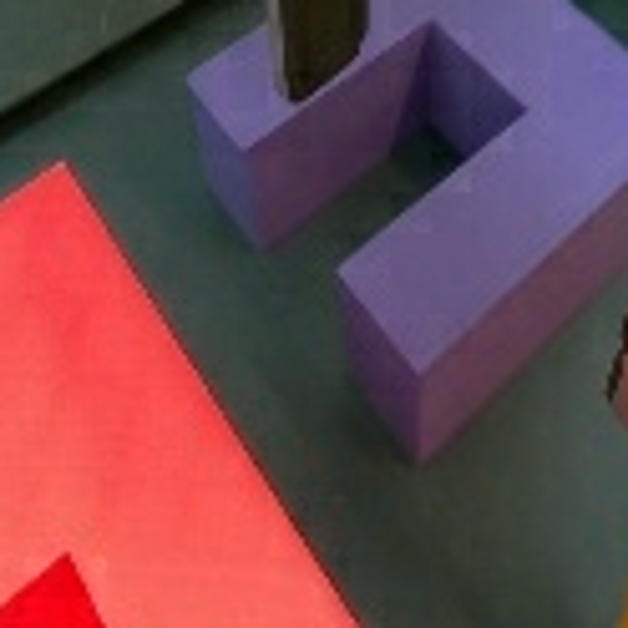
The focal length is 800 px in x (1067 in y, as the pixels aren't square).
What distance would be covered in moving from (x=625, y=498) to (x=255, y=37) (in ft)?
0.454

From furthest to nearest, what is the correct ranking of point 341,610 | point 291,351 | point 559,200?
1. point 291,351
2. point 559,200
3. point 341,610

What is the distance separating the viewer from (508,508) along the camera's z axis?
186mm

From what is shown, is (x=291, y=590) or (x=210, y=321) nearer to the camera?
(x=291, y=590)

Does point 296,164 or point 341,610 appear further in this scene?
point 296,164

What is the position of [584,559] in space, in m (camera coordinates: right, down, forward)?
(0.063, 0.043, 0.178)

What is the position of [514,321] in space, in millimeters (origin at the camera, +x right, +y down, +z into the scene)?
(49, 1, 189)

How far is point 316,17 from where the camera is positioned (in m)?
0.166

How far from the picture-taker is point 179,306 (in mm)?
226

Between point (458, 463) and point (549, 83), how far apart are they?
8.2 centimetres

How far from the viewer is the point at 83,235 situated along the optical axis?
166mm

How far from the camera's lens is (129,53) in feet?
0.927

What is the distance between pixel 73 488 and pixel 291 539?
38 mm

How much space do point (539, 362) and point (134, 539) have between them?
0.116 m

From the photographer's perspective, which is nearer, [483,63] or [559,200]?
[559,200]

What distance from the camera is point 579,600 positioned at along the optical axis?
173 mm

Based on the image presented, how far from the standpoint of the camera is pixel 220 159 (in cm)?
22.6

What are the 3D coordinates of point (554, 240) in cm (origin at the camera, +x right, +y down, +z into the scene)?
(5.8, -1.3, 18.5)

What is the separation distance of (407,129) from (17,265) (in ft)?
0.413

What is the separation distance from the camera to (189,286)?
0.753 feet

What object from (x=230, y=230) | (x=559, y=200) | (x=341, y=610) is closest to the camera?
(x=341, y=610)

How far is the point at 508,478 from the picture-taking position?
7.46 inches

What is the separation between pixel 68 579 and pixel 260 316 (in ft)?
0.311
